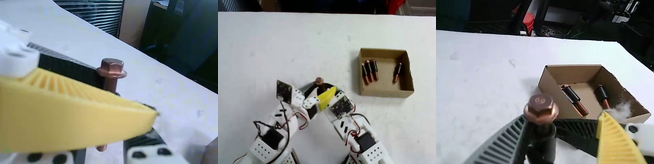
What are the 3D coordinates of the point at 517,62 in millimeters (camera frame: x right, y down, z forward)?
(-61, -43, 409)

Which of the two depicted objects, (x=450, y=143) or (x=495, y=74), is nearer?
(x=450, y=143)

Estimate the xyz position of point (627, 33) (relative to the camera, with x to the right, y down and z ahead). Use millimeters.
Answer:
(721, -421, 1631)

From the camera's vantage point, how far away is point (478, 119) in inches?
10.55

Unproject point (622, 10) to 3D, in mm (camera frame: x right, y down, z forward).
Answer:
(792, -726, 1910)

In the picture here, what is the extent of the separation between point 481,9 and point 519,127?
586 mm

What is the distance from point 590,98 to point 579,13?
93.10 inches

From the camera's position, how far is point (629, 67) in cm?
57.0

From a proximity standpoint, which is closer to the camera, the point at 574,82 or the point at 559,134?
the point at 559,134

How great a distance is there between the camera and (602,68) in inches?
16.23

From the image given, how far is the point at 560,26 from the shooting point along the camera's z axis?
2.608 meters

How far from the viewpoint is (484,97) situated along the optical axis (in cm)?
30.4

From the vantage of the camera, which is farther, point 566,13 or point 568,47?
point 566,13

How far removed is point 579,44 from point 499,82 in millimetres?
335

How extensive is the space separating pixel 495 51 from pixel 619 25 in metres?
1.575

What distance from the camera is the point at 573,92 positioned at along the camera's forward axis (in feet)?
1.145

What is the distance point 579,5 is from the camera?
2369 millimetres

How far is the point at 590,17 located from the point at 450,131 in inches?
87.32

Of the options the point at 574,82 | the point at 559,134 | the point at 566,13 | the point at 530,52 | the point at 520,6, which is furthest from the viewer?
the point at 566,13

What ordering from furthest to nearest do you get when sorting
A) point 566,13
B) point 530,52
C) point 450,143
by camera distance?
1. point 566,13
2. point 530,52
3. point 450,143

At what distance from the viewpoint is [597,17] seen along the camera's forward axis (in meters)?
2.136

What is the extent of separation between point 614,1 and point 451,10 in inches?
77.60

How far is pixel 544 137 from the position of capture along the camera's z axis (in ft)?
0.387
